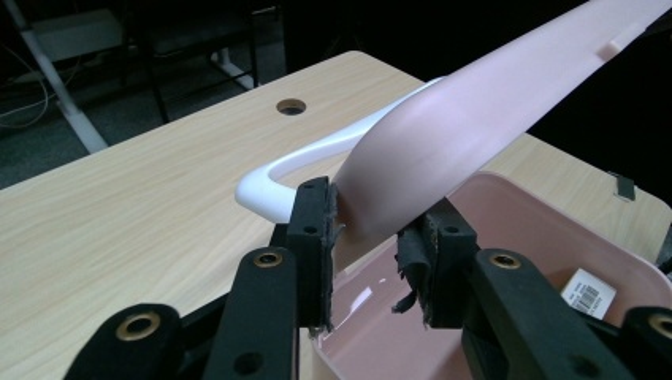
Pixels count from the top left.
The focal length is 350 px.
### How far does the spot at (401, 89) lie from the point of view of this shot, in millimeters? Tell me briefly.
The spot at (401, 89) sits 635 millimeters from the camera.

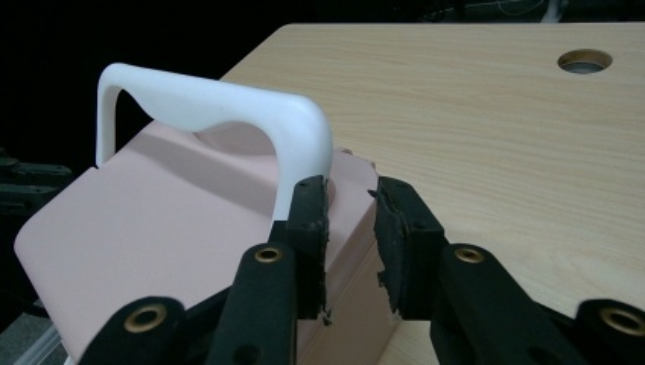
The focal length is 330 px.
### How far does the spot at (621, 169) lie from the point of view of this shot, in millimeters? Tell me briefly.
The spot at (621, 169) sits 280 millimeters from the camera.

